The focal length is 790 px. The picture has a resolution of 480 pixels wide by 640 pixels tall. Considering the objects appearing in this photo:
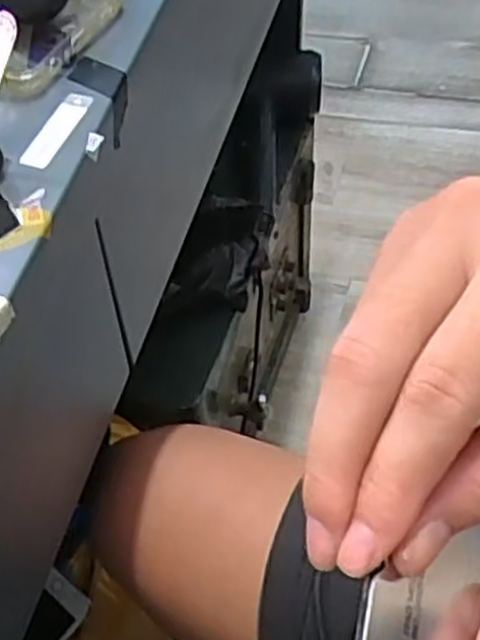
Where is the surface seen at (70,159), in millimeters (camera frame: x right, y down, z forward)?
(-68, -64, 317)

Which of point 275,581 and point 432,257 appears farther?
point 275,581

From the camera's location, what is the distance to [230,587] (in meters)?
0.43

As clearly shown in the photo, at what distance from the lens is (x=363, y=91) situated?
5.061ft

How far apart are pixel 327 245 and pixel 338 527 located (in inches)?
42.26

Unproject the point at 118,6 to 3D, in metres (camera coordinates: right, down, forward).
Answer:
(-0.056, -0.142, 0.369)

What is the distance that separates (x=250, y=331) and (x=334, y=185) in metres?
0.54

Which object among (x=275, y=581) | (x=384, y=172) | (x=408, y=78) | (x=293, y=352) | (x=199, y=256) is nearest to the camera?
(x=275, y=581)

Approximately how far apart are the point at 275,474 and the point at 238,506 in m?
0.03

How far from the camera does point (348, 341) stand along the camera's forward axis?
21.6cm

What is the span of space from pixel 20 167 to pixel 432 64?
1.38m

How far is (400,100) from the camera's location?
4.894 ft

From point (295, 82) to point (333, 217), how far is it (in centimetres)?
43.8

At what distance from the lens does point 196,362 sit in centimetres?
74.0

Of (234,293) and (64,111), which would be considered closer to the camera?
(64,111)

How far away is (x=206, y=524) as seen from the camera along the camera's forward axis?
17.66 inches

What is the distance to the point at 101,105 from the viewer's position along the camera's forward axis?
0.34m

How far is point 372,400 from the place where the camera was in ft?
0.69

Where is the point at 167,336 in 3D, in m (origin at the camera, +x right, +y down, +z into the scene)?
(-0.067, 0.016, 0.735)

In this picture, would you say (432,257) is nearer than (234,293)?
Yes

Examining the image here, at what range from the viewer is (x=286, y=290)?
3.251 feet

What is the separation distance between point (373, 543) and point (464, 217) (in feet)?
0.30

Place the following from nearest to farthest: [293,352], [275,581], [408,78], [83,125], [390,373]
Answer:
[390,373] < [83,125] < [275,581] < [293,352] < [408,78]
